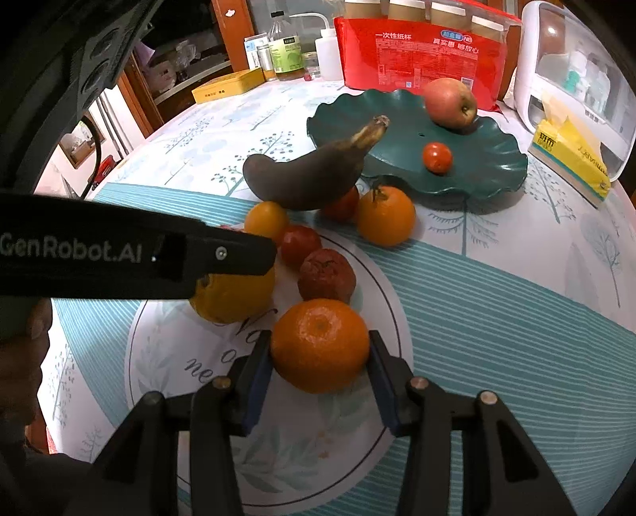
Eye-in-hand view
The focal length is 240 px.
If a tape measure were stretched from the orange located at (318, 348) to the apple, which way would it unroll in the image, left or right?
A: left B: right
B

Which of the orange located at (318, 348) or the apple would a right-to-left scan of the image pass over first?
A: the orange B: the apple
B

Viewing this photo on a small screen that starts at the top and scrolls down, which of the orange located at (318, 348) or the apple comes into view first?
A: the orange B: the apple
B

